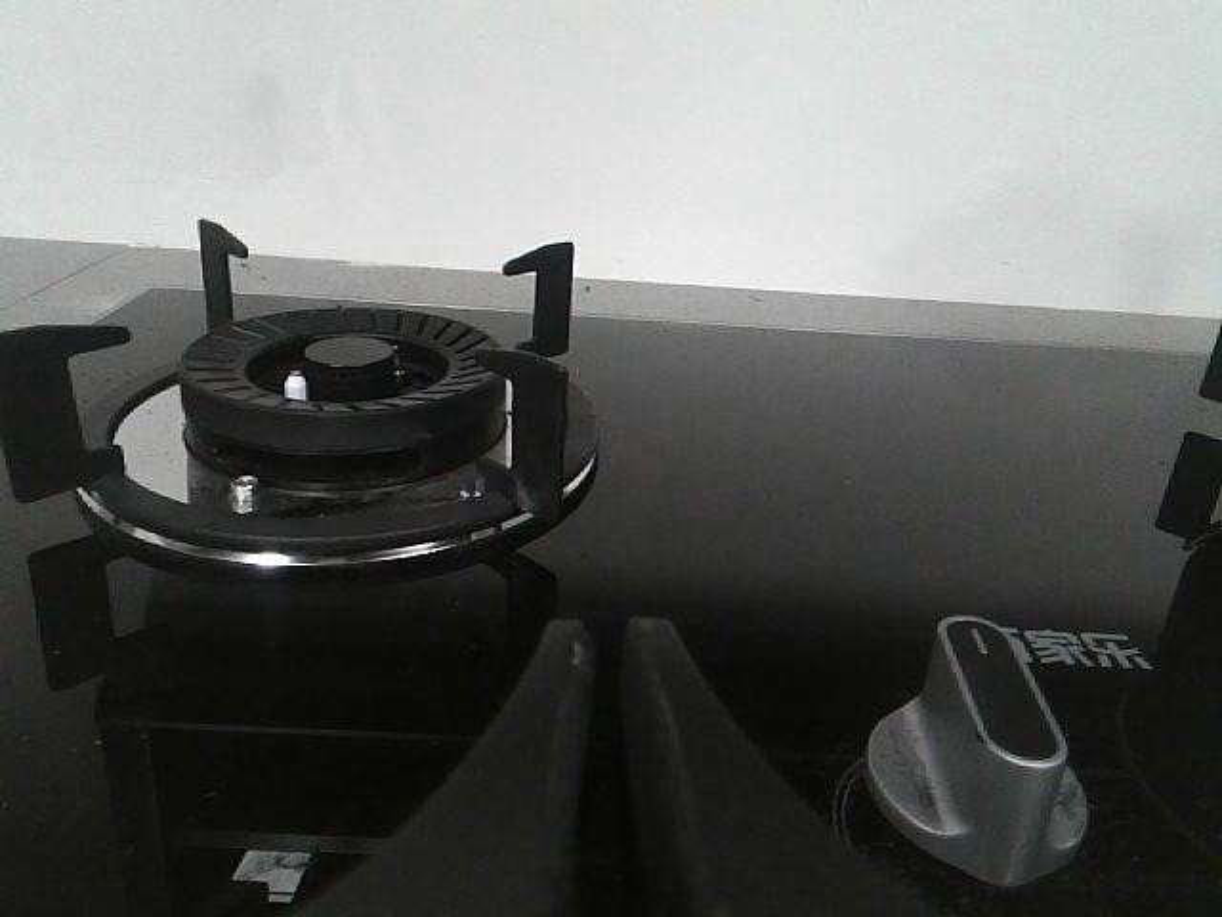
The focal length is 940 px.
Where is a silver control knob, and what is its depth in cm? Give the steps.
Pixel: (974, 782)
Endpoints: (934, 854), (1038, 689)
Apparent size = √((1038 - 934)² + (854 - 689)²) = 195 px
Physical size ≈ 3.8 cm
Distance from the camera = focal length × physical size / apparent size = 940 × 3.8 / 195 = 18.3 cm
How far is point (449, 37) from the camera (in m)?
0.523
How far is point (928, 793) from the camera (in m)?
0.191
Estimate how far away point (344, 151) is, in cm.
55.0
